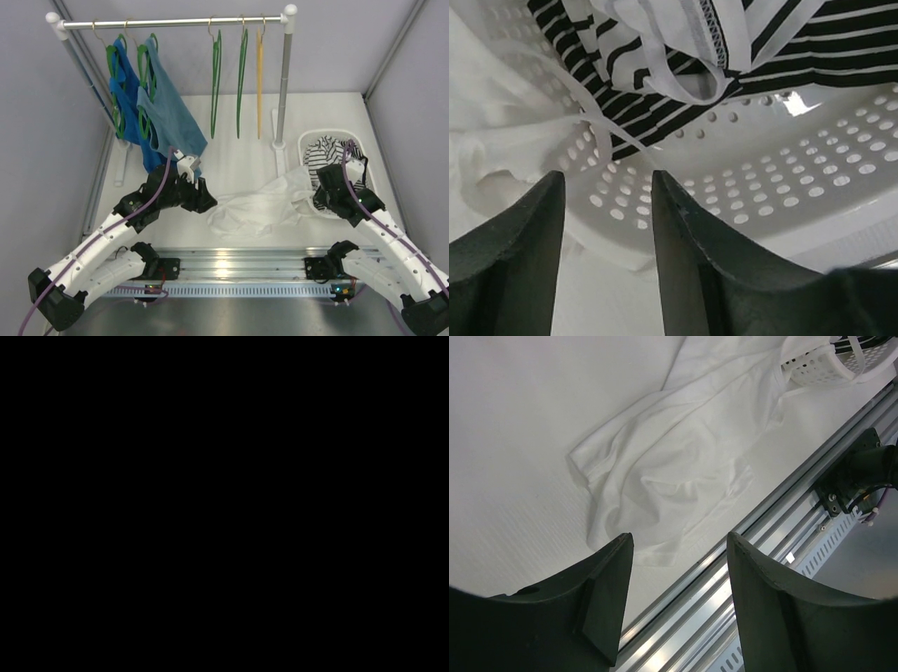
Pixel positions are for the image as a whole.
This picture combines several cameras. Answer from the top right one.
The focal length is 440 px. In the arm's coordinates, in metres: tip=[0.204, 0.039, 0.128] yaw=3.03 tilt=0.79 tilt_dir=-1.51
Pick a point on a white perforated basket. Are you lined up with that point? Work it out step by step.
White perforated basket: pixel (762, 170)
Going straight down, the gripper lands at: (639, 138)
Error right in the picture ≈ 0.065 m
Error up in the picture ≈ -0.014 m
Picture right, in the arm's axes = (cos(yaw), sin(yaw)) = (cos(3.03), sin(3.03)) = (-0.994, 0.111)
Picture up, in the arm's axes = (-sin(yaw), cos(yaw)) = (-0.111, -0.994)
Move = error right · picture right + error up · picture up = 0.065 · (-0.994, 0.111) + (-0.014) · (-0.111, -0.994) = (-0.063, 0.021) m
Goal = tip + move = (0.204, 0.039) + (-0.063, 0.021) = (0.141, 0.060) m
Length of the move = √((-0.063)² + 0.021²) = 0.066 m
Lined up (within 0.02 m)? 0.066 ≥ 0.02, so no
